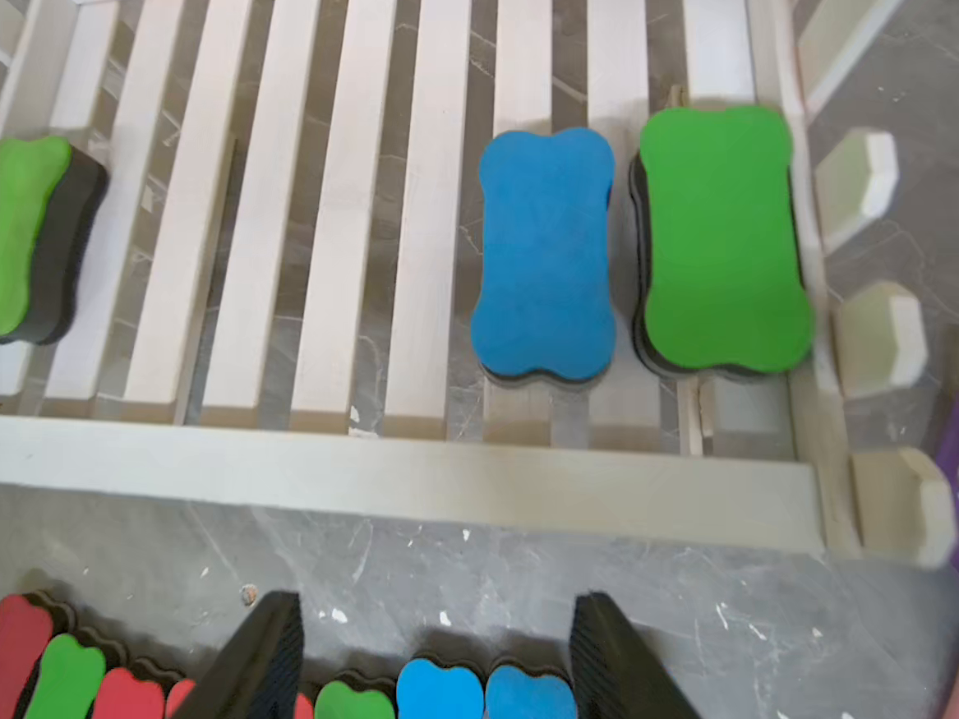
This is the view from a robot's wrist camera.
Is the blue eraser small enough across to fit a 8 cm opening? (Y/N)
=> Y
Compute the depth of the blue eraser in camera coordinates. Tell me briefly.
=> Roughly 15.7 cm.
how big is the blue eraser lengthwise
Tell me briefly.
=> Roughly 6.9 cm.
